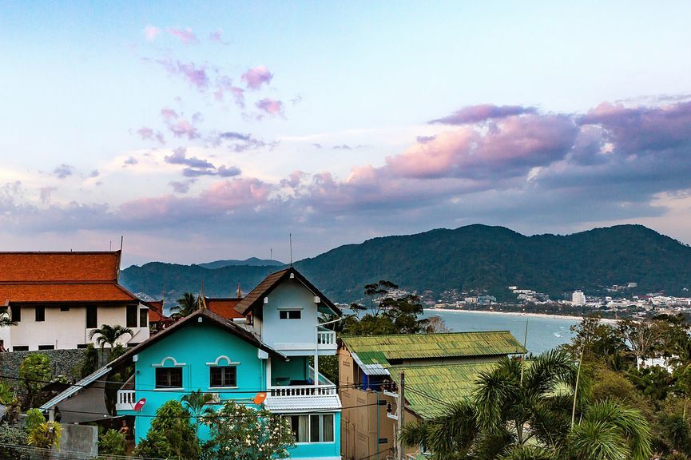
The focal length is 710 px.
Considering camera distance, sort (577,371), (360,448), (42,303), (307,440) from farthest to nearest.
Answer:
(42,303) > (360,448) > (307,440) > (577,371)

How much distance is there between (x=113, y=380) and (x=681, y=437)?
996 inches

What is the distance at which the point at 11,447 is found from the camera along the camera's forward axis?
874 inches

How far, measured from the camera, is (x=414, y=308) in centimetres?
7620

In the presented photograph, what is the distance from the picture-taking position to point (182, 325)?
2766 cm

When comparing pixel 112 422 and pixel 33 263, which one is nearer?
pixel 112 422

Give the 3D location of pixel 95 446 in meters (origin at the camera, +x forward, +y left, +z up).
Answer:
(24.05, 8.77, -7.62)

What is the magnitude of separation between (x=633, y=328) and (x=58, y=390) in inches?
1950

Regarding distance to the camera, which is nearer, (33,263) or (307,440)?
(307,440)

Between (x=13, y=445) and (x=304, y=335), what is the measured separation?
13.1 metres

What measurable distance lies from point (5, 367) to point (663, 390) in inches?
1485

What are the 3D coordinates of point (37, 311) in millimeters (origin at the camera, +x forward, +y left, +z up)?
(42395, 19104, -5028)

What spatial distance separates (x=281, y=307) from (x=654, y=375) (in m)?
26.2

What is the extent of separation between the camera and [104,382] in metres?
30.6

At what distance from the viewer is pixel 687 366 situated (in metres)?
45.8

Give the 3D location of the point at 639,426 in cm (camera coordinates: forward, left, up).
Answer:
(1456, -579, -390)

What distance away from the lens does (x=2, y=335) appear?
41.4 m

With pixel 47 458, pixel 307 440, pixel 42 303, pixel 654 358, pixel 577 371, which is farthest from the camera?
pixel 654 358

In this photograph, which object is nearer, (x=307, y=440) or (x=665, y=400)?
(x=307, y=440)

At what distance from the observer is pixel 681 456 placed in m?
29.1

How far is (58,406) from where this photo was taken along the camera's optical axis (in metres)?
29.8

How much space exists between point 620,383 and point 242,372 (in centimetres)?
2264

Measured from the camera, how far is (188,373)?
28188 millimetres
